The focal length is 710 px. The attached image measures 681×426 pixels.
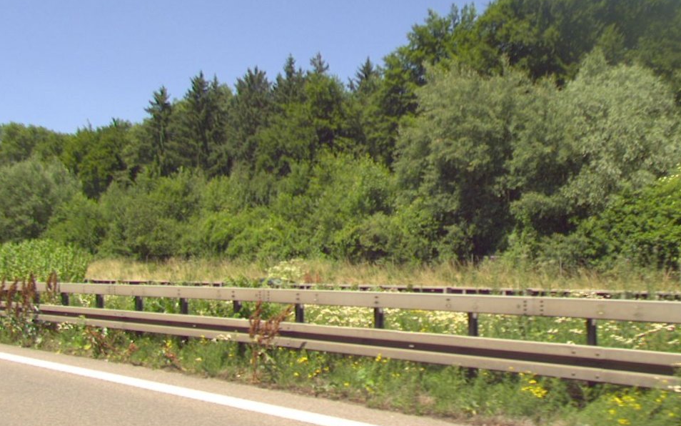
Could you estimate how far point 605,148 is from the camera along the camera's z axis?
36601mm

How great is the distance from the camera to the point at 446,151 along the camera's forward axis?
40.0m

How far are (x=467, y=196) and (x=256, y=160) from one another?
135ft

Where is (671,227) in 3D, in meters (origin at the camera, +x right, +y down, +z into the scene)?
(15.14, 0.66, 32.58)

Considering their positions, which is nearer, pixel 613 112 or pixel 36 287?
pixel 36 287

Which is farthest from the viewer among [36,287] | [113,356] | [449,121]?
[449,121]

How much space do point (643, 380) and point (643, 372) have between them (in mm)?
60

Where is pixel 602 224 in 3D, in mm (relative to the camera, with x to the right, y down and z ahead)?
(12823, 566, 34804)

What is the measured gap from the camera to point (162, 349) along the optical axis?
10.4 metres

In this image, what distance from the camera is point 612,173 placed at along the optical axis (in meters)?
35.2

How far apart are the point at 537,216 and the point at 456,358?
33831mm

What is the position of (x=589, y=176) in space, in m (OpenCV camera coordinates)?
(13.35, -1.87, 38.40)

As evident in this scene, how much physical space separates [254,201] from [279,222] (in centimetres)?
763

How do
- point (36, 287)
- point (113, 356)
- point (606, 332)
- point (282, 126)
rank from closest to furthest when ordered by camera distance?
point (606, 332), point (113, 356), point (36, 287), point (282, 126)

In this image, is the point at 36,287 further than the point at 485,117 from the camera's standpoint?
No

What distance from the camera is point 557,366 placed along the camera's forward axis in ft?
21.0

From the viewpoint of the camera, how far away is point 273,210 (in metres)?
58.1

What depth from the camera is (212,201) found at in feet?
208

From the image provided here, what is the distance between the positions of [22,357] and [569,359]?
29.7ft

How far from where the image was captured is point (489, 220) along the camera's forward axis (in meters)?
38.7

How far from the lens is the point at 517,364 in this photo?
6.62m

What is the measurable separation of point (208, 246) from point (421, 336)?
4843 centimetres

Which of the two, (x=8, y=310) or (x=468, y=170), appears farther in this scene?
(x=468, y=170)
